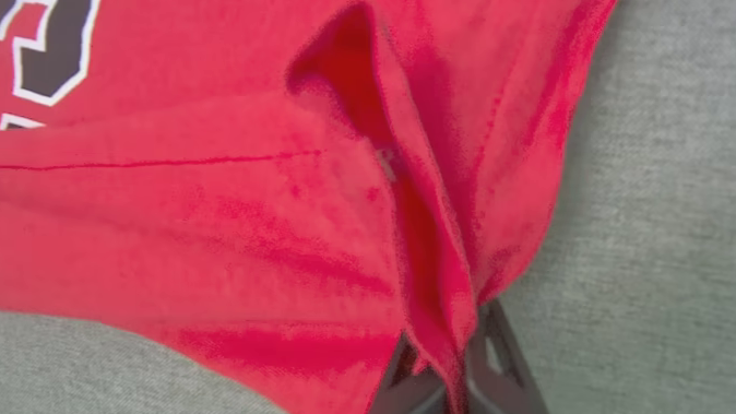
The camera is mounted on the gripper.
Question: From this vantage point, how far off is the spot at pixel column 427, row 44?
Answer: 13.0 cm

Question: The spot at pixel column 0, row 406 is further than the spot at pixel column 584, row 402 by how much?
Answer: 7.6 cm

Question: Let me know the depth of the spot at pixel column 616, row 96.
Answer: 11.7 cm

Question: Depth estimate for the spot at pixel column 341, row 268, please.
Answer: 13.4 cm

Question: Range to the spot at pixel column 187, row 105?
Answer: 15.3 cm

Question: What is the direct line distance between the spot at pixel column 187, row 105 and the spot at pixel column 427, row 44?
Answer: 6.6 cm

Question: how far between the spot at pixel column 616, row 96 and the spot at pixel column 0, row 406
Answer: 21.8 cm

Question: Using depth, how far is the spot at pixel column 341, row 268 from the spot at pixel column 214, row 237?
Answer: 3.7 cm

